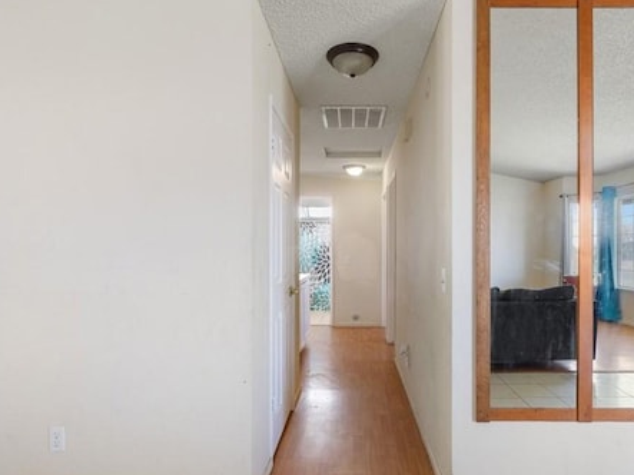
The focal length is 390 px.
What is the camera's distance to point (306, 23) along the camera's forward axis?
7.08 feet

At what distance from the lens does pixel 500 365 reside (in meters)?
1.75

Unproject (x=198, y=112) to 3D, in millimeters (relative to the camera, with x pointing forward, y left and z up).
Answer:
(1908, 532, 573)

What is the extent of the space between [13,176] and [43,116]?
311 mm

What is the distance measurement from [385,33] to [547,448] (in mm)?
2288

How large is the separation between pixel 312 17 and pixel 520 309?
1831 mm

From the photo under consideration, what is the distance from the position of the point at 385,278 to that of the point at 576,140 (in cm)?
439

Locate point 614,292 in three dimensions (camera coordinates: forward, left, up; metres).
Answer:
(1.81, -1.52, -0.28)

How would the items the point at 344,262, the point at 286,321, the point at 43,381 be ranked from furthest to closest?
the point at 344,262 → the point at 286,321 → the point at 43,381

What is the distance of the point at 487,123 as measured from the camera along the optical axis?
5.68 feet

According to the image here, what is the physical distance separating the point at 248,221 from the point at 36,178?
100cm

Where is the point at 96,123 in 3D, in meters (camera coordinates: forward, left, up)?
(1.96, 1.00, 0.52)

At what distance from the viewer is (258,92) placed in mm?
2010

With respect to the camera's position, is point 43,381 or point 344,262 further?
point 344,262

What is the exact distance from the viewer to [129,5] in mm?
1970

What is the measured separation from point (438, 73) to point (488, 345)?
4.70ft

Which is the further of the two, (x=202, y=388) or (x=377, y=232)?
(x=377, y=232)

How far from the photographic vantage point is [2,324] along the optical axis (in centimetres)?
198

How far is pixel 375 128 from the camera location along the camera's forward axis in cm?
377

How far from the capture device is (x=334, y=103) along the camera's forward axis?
10.6ft

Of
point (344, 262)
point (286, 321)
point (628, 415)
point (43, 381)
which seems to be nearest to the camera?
point (628, 415)

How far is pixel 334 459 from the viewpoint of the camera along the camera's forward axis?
87.3 inches

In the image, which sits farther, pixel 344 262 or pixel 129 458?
pixel 344 262
